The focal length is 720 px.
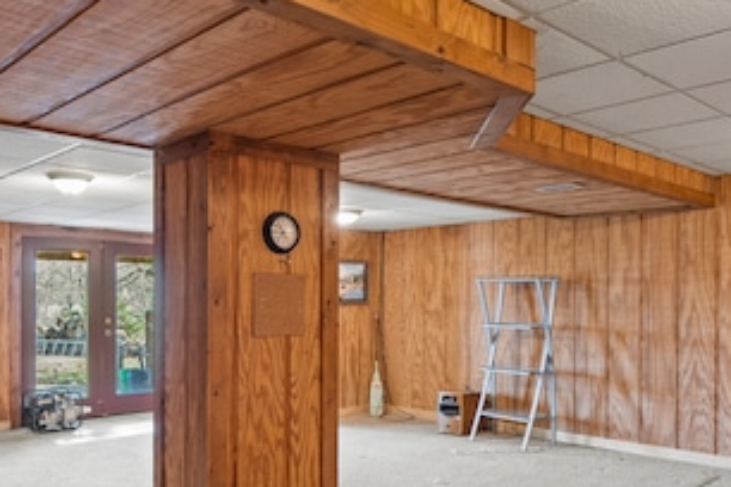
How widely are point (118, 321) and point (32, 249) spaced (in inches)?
43.2

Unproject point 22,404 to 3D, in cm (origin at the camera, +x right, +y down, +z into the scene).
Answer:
(-331, 157, 688)

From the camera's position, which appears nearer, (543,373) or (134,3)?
(134,3)

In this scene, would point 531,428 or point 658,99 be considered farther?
point 531,428

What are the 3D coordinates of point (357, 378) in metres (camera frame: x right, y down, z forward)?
(-0.09, 1.56, 8.12)

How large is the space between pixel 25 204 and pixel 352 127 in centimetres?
399

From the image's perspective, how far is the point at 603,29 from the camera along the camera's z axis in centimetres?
261

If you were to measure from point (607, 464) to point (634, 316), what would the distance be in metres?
1.31

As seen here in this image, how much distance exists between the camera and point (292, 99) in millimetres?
2659

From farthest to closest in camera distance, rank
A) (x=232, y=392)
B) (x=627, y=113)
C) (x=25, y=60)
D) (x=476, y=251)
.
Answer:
(x=476, y=251) → (x=627, y=113) → (x=232, y=392) → (x=25, y=60)

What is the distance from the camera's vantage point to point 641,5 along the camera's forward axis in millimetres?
2416

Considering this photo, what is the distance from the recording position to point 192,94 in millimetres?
2596

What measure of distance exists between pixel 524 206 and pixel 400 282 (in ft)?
8.76

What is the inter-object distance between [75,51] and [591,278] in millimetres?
5126

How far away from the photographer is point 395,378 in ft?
26.7

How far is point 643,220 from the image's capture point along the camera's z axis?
5968 mm

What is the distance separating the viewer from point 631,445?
584 centimetres

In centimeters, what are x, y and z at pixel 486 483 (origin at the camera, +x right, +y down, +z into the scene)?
(83, 165, 477)

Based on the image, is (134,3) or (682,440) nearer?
(134,3)

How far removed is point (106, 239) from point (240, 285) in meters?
4.83

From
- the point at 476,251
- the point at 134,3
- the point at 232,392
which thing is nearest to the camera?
the point at 134,3

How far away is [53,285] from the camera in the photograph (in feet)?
24.2

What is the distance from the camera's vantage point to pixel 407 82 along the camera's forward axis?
2.44m
